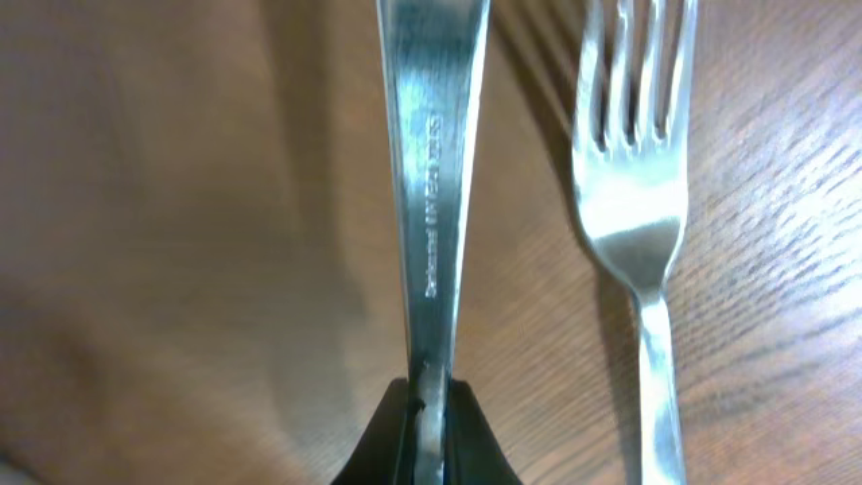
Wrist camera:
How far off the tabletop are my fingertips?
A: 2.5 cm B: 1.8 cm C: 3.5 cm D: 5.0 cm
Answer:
C
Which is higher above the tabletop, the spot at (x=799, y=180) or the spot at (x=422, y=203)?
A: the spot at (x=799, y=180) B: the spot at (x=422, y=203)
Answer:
B
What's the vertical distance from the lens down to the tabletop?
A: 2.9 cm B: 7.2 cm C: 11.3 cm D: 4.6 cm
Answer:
C
